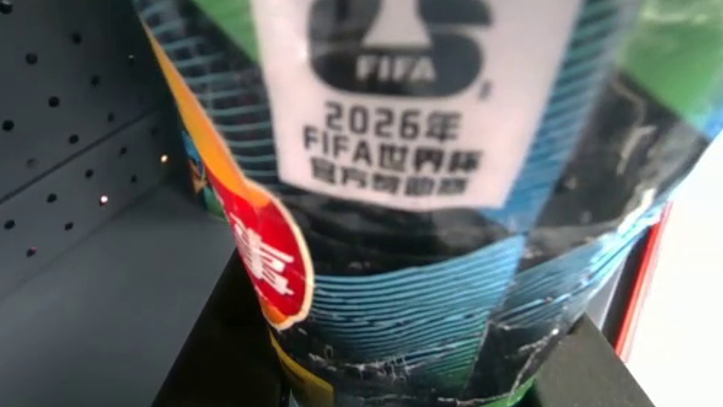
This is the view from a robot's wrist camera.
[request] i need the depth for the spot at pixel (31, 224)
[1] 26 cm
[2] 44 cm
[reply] [1] 26 cm
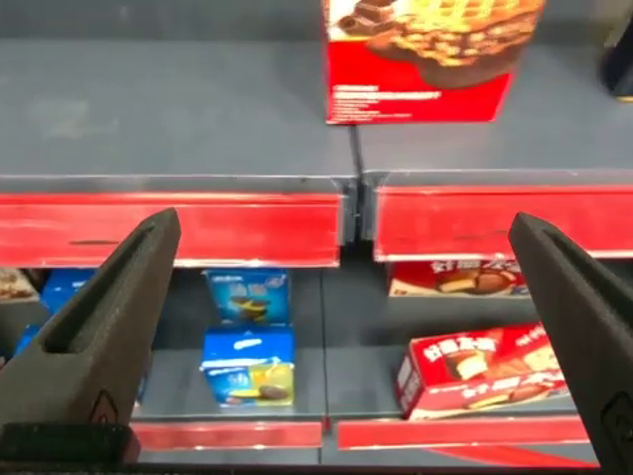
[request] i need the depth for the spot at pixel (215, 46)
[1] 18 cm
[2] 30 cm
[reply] [2] 30 cm
